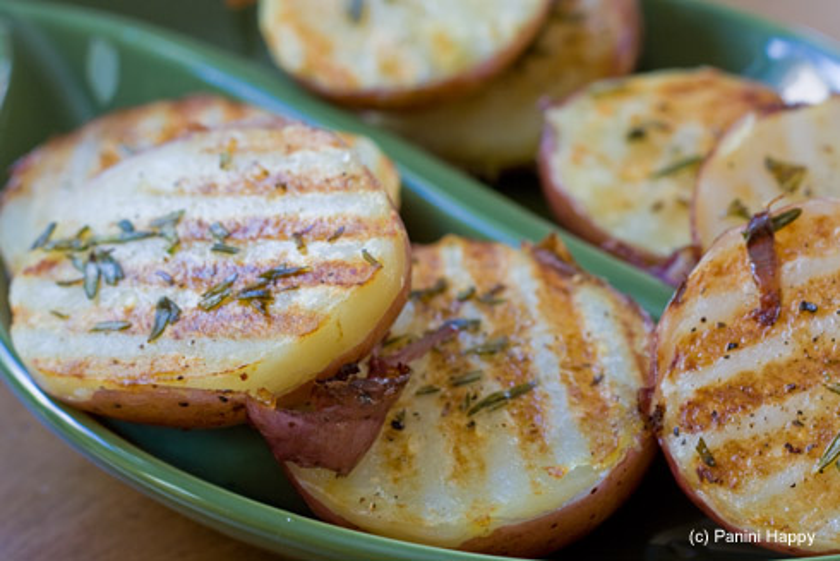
I'm curious how long the chopped rosemary sprig at (501, 398) is.
Answer:
11 millimeters.
From where this photo was taken, how far away is the chopped rosemary sprig at (501, 398)?
Answer:
230 millimeters.
How much jaw opening does the chopped rosemary sprig at (501, 398) require?
Answer:
2 millimeters.
How much length does the grilled potato half at (210, 277) have?
Answer:
60 millimeters.
